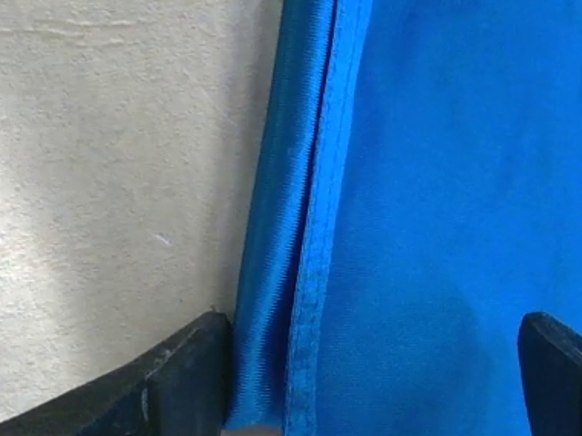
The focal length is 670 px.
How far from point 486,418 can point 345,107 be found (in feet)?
0.282

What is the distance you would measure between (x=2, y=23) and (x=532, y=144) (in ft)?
0.404

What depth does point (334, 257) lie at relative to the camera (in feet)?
0.501

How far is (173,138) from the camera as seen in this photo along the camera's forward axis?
0.504ft

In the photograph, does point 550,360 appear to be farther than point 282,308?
No

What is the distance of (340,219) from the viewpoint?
152 mm

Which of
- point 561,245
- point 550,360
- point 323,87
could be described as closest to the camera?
point 550,360

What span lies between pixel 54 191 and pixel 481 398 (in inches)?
4.40

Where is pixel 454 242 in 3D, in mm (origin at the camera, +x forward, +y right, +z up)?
(161, 40, -6)

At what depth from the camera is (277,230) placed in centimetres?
14.6

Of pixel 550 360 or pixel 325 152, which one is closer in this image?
pixel 550 360

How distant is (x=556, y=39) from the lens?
0.166 meters

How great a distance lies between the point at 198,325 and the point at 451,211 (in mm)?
67

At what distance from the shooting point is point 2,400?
0.148m

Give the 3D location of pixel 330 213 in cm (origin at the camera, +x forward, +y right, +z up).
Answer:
(14.9, 0.9, 0.1)

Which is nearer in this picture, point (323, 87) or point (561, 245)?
point (323, 87)

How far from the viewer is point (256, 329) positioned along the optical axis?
146 millimetres

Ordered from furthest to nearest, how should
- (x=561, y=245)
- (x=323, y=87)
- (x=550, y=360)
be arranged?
(x=561, y=245) > (x=323, y=87) > (x=550, y=360)

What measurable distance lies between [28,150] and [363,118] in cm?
7.2

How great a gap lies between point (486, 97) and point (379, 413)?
0.269ft

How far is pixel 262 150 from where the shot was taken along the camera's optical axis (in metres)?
0.153

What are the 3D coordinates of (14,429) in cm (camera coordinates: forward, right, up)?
(8.6, -3.4, -2.6)

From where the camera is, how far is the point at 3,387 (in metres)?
0.148
